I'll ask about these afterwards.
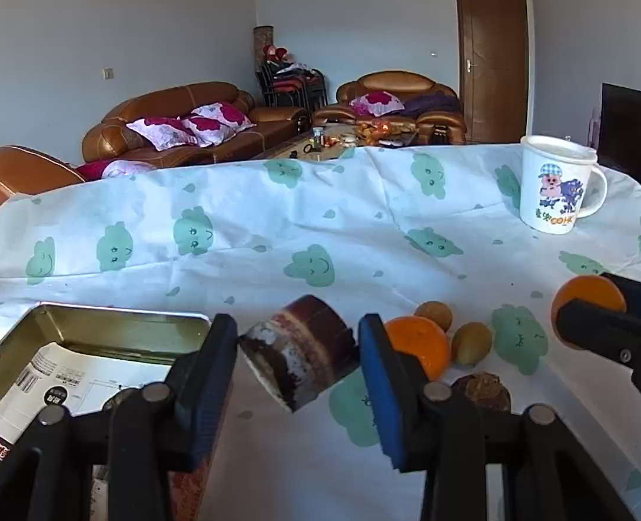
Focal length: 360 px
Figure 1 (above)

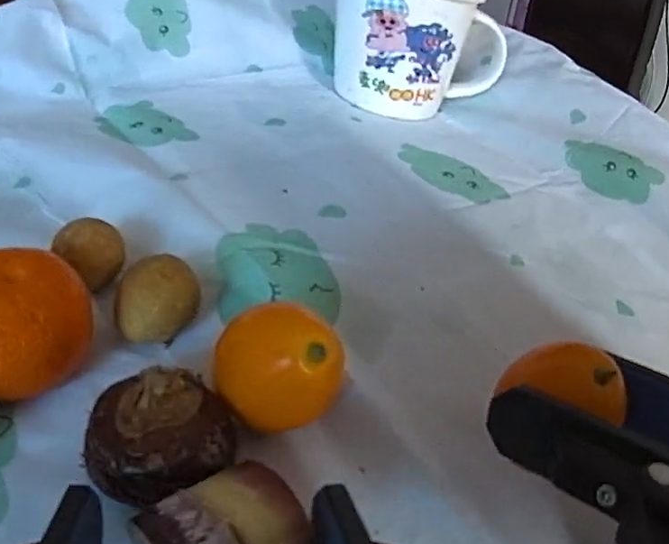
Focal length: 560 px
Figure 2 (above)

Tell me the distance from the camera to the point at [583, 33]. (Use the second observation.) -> 1.62 meters
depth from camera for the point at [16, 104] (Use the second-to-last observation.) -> 1.55 meters
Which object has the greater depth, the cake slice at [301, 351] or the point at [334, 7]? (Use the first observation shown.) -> the point at [334, 7]
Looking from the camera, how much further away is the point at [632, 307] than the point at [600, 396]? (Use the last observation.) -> 0.12 meters
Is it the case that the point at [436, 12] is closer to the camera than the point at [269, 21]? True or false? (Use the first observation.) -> true
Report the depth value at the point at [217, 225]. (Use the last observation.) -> 0.21 meters
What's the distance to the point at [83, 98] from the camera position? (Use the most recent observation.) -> 0.31 meters
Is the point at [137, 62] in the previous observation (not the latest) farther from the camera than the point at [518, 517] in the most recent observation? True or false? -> true
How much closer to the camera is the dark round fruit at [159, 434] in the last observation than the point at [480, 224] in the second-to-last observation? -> 0.26 meters
